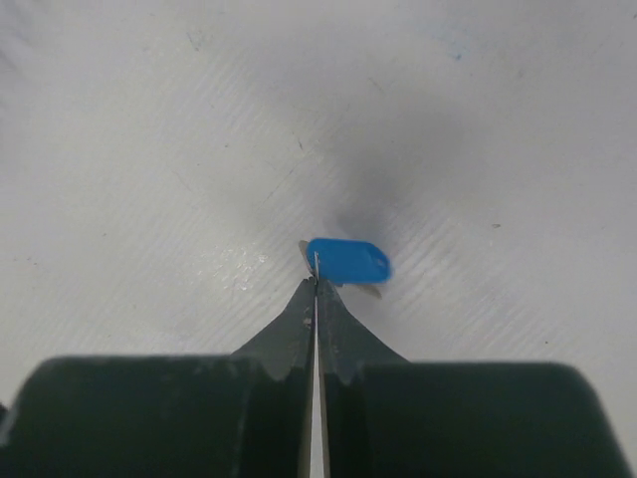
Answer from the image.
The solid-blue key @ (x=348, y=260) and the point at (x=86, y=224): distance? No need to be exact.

135 millimeters or so.

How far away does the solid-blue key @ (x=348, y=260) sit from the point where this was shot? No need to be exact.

It's 177 millimeters away.

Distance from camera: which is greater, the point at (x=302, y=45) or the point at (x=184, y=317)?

The more distant is the point at (x=184, y=317).

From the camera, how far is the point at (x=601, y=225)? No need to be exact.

Approximately 175 millimeters.

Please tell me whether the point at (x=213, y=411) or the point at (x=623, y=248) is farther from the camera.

The point at (x=623, y=248).

